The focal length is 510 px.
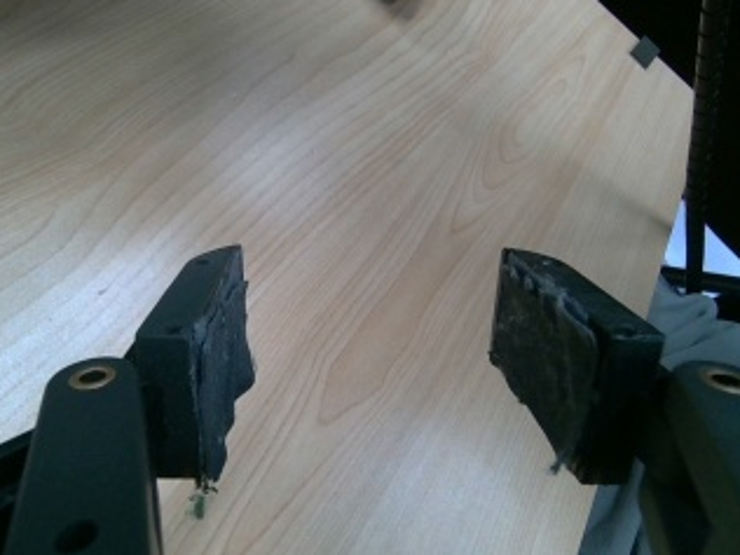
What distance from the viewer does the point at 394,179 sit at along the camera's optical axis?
272 mm

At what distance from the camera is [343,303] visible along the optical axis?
8.89 inches

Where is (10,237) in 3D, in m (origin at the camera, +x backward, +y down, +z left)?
(-0.170, -0.014, 0.129)

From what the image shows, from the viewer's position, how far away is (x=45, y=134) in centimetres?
19.1

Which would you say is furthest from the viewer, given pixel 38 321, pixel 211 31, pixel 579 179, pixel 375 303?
pixel 579 179

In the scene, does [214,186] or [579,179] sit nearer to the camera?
[214,186]

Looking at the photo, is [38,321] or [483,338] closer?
[38,321]

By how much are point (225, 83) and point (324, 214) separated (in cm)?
8.3

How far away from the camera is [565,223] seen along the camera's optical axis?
32.4cm

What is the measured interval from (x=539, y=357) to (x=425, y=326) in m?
0.150

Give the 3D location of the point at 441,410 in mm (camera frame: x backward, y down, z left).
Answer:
(-227, 59, -31)

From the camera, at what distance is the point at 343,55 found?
0.294 metres

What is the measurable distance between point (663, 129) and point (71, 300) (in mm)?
453

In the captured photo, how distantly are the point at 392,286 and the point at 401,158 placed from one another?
80 mm

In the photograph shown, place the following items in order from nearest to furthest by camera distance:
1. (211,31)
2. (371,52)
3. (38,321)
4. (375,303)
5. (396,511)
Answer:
(38,321), (396,511), (375,303), (211,31), (371,52)

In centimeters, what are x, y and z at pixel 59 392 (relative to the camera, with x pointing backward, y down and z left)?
(-6.1, 1.5, 4.0)

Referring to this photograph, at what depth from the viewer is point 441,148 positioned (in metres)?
0.299

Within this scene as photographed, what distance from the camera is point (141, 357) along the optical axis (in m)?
0.068

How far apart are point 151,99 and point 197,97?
0.072 feet

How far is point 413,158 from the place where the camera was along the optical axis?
28.5cm

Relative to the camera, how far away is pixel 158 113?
0.722 ft

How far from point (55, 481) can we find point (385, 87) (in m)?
0.285

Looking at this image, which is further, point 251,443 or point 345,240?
point 345,240
